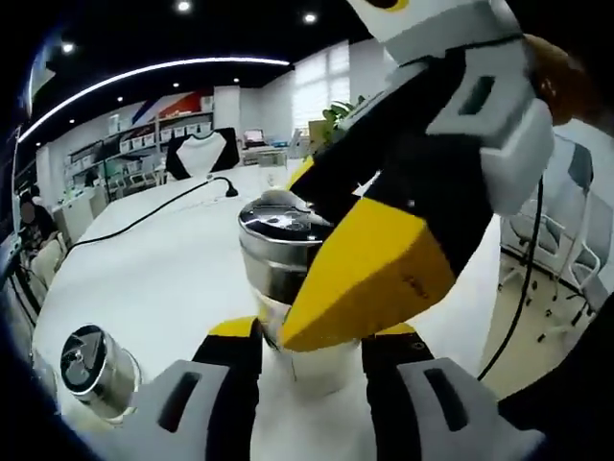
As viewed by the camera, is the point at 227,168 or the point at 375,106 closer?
the point at 375,106

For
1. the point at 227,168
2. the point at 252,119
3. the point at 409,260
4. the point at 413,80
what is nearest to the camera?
the point at 409,260

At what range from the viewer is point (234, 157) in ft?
3.50

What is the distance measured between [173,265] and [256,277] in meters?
0.24

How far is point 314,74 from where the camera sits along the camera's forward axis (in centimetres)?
304.8

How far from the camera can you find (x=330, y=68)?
2.71 m

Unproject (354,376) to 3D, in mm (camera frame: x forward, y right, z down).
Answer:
(115, 29, 107)

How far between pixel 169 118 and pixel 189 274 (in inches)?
202.39

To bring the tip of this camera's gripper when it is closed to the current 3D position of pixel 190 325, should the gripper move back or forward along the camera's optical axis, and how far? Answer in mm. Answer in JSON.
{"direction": "forward", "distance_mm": 25}

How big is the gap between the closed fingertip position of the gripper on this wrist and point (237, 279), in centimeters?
12.6

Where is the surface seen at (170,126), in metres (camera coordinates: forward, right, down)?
(3.369, -3.343, -2.378)

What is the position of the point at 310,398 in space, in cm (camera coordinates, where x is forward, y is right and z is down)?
(10.0, -0.2, 11.4)

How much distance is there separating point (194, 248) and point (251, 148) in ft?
10.37

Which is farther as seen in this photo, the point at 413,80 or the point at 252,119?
the point at 252,119

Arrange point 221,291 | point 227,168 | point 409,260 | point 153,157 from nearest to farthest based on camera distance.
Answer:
point 409,260
point 221,291
point 227,168
point 153,157

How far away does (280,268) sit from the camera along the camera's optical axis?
61mm

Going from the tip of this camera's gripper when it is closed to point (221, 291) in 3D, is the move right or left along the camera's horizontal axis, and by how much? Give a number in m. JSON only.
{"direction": "left", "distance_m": 0.098}

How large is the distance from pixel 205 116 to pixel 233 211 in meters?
4.99

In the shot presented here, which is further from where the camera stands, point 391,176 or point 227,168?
point 227,168

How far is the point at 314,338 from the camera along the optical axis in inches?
1.72

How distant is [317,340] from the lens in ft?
0.14

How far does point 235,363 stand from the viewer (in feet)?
0.20

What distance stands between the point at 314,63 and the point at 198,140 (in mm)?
3355

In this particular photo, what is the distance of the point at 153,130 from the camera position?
313.0 cm

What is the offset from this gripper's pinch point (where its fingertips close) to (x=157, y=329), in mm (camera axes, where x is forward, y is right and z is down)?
(10, -150, 49)

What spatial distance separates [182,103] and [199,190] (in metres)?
4.88

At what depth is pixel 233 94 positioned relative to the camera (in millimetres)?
4066
